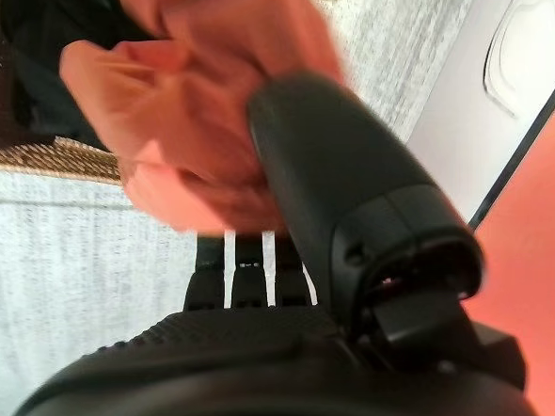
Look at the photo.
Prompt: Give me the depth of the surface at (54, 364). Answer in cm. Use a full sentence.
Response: Along the camera's viewing axis, the surface at (54, 364) is 82.4 cm out.

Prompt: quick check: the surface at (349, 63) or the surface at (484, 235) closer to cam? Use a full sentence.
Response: Of the surface at (349, 63) and the surface at (484, 235), the shallower in depth is the surface at (349, 63).

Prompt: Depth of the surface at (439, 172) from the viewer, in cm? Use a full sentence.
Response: The range from the camera to the surface at (439, 172) is 149.5 cm.

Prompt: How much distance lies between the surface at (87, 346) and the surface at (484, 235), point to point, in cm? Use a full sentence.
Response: The vector from the surface at (87, 346) to the surface at (484, 235) has a length of 217.6 cm.

